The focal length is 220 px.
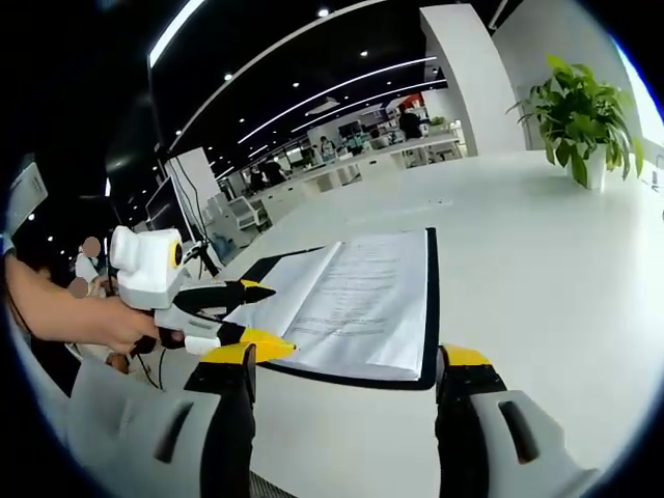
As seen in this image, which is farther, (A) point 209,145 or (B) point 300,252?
(A) point 209,145

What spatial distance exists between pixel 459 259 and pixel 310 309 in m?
0.234

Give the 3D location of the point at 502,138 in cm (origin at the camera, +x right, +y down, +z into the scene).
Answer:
(198.1, -140.9, 184.8)

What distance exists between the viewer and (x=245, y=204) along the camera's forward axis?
10.152ft

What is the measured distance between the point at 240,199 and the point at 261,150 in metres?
3.050

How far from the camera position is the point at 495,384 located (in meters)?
0.079

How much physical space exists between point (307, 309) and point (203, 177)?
15.904ft

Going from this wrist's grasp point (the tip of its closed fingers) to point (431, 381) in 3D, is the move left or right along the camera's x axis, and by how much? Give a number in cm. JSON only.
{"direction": "right", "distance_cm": 7.8}

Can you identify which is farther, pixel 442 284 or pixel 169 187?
pixel 169 187

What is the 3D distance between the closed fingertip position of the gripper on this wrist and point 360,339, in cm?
10.8

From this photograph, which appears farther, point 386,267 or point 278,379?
point 386,267

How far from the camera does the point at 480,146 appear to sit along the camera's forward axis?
2.021 meters

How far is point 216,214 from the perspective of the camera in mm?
3461

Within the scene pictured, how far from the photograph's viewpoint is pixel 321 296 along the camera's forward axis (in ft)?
1.086

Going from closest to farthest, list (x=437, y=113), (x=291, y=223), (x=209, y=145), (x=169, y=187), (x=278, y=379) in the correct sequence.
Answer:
(x=278, y=379) → (x=169, y=187) → (x=291, y=223) → (x=209, y=145) → (x=437, y=113)

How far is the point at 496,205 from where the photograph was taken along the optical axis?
0.386m

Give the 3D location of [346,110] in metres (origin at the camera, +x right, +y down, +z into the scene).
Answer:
(0.159, -4.264, 5.518)

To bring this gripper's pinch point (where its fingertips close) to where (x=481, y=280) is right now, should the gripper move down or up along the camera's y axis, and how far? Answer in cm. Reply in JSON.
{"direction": "up", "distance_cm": 2.7}

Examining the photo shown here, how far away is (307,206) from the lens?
1040 millimetres

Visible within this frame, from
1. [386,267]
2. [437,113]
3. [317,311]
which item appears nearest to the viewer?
[317,311]

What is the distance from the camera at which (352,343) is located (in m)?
0.225

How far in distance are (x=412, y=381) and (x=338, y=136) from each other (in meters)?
6.346

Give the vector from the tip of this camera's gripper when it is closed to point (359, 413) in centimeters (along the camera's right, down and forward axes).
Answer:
(1.3, 8.5, 3.6)

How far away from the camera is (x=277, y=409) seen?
187 mm

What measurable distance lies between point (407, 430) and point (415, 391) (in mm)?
39

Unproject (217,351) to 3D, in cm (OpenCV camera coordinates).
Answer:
(-8.5, 6.7, 12.2)

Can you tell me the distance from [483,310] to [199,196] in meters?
4.776
